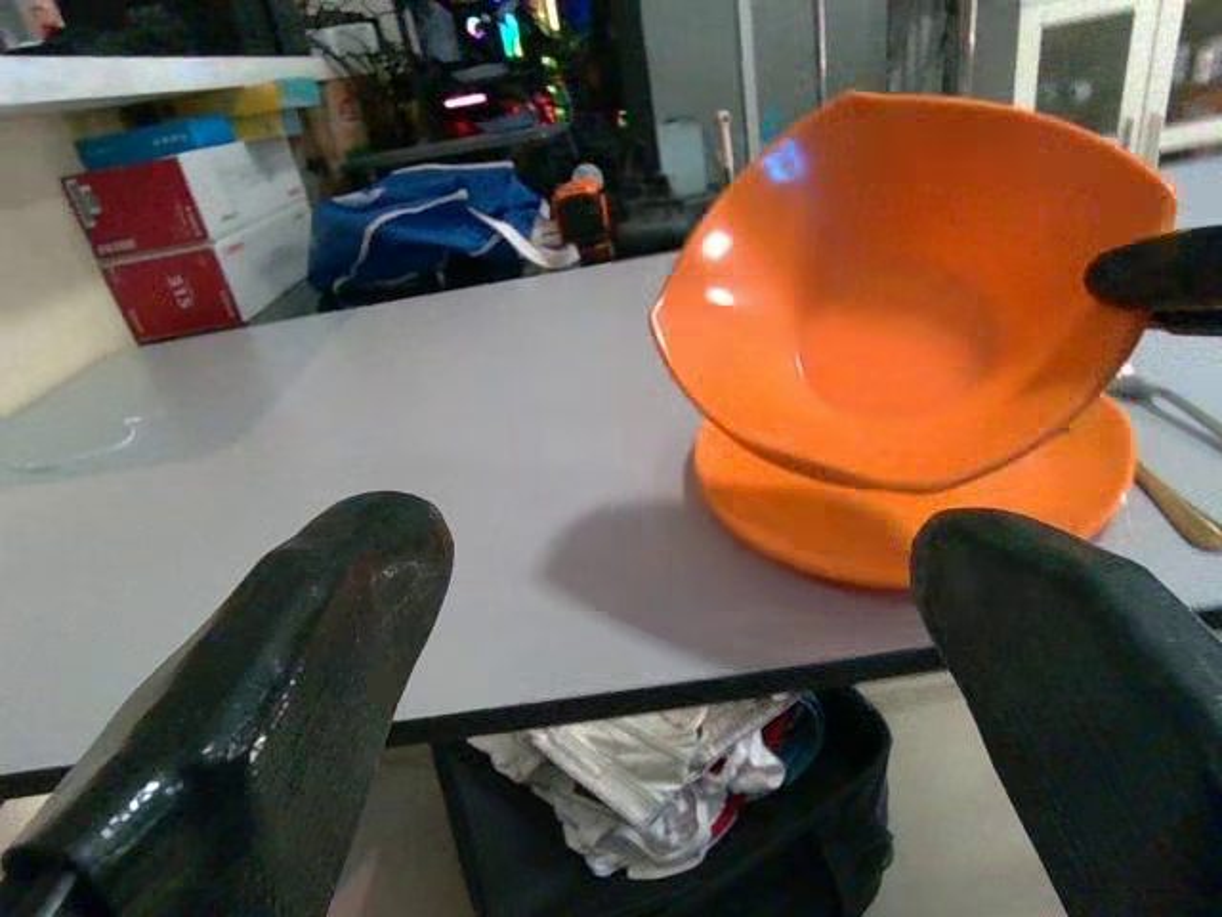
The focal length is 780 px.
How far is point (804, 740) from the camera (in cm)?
87.3
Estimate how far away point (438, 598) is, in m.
0.101
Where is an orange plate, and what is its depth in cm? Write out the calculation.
Position in the image: (837, 533)
Edges: (713, 511), (1127, 485)
Apparent span = √((1127 − 713)² + (511 − 485)²) = 415 px
Real span ≈ 19.5 cm
Depth = focal length × real span ÷ apparent span = 780 × 19.5 ÷ 415 = 36.7 cm
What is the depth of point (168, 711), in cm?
5.9
